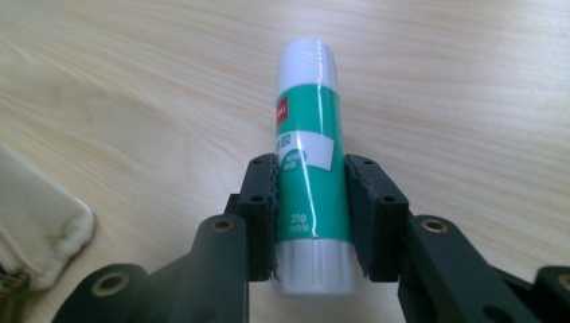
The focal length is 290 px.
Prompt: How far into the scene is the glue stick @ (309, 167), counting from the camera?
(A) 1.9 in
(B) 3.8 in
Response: (B)

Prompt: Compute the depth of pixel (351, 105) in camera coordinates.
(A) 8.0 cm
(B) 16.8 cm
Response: (B)

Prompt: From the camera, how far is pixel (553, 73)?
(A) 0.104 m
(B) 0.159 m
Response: (B)

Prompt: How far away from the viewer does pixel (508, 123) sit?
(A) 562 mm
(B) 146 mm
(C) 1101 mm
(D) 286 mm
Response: (B)

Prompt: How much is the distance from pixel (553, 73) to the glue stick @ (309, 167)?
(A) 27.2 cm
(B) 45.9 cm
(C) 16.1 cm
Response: (C)

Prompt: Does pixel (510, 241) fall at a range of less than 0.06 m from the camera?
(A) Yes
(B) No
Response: (B)

